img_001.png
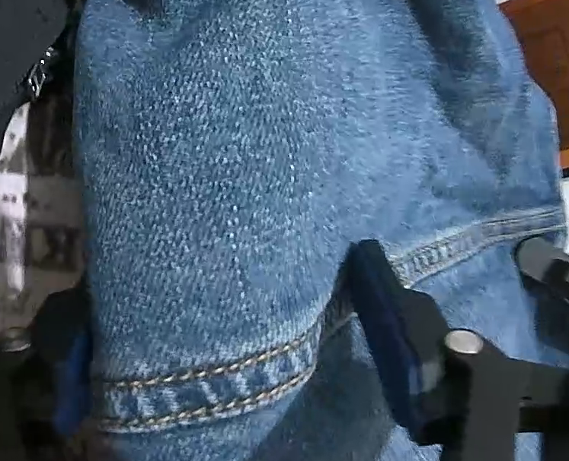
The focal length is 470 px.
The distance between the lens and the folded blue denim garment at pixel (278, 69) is 9.6 cm.
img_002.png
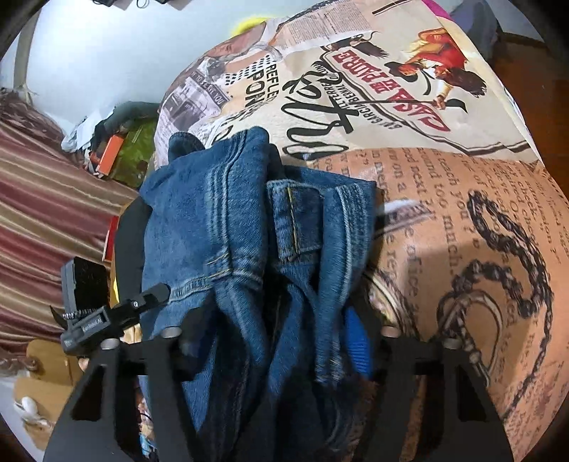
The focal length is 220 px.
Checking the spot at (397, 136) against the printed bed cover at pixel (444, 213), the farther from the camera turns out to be the spot at (397, 136).
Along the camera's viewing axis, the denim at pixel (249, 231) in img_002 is 10.0 cm out.
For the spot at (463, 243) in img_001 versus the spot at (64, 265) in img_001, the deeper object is the spot at (463, 243) in img_001.
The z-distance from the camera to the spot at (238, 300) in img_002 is 9.4 cm.
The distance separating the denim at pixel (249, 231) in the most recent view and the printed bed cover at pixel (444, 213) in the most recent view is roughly 9.7 cm.
